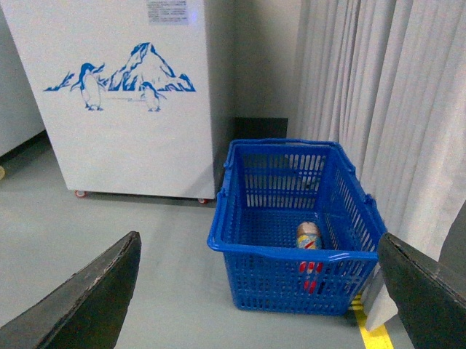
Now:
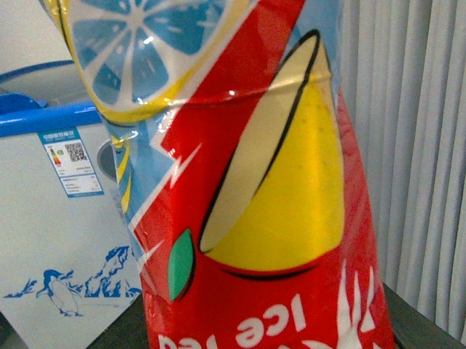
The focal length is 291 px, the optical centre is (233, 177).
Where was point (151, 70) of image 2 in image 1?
out of view
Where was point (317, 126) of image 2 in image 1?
out of view
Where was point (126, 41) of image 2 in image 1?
out of view
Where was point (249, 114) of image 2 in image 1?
out of view
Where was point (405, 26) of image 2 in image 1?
out of view
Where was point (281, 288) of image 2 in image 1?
out of view
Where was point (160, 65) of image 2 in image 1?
out of view
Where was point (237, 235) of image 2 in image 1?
out of view
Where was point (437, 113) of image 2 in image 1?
out of view
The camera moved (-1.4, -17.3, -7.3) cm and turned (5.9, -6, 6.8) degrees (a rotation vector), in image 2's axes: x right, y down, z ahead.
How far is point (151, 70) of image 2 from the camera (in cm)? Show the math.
In image 1: out of view, so can't triangulate
Depth ≈ 6.1 cm
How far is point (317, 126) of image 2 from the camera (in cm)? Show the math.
In image 1: out of view, so can't triangulate
Depth ≈ 6.4 cm
